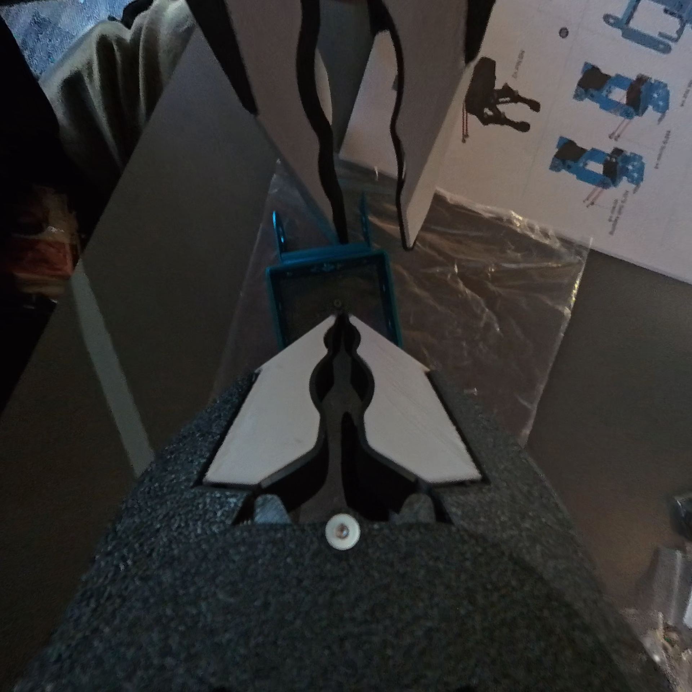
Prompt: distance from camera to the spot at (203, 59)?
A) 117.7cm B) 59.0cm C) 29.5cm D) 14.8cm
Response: D) 14.8cm

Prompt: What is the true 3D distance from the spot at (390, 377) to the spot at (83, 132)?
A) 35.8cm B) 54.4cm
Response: A) 35.8cm

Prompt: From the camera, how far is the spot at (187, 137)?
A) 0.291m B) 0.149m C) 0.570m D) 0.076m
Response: B) 0.149m

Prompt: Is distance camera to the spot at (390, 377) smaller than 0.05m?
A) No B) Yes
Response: A) No

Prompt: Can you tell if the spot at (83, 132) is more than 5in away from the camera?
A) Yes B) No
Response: A) Yes

